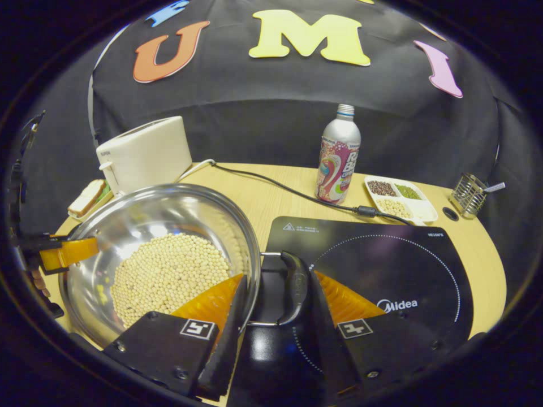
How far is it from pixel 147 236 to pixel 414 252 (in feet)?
1.25

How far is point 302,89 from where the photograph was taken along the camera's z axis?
0.43 m

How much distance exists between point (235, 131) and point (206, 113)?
0.12 metres

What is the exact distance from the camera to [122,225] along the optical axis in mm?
218

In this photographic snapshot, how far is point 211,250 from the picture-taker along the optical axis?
0.22 meters

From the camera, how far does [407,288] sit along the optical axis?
0.13 m

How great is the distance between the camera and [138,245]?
226mm

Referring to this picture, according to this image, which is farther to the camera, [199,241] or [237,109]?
[237,109]

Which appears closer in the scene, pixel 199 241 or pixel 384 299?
pixel 384 299

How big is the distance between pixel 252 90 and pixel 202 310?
576 mm

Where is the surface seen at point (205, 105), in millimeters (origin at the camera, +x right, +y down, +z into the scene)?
(-204, -343, 462)

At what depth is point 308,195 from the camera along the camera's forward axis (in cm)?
36.6

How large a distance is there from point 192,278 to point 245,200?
7.97 inches

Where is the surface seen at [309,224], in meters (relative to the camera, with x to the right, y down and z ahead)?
(0.047, 0.030, 0.225)

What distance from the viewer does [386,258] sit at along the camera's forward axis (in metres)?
0.17

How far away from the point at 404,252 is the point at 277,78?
55.9 centimetres

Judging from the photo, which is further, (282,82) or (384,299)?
(282,82)

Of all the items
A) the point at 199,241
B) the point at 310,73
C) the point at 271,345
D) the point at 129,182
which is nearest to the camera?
the point at 271,345

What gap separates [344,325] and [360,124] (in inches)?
22.81

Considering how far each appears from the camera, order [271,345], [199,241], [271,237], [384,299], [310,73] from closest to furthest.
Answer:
[271,345] → [384,299] → [271,237] → [199,241] → [310,73]

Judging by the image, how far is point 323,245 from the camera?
7.75 inches

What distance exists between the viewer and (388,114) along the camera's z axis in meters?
0.42

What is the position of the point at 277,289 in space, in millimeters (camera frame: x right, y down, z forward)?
(5, 91, 155)
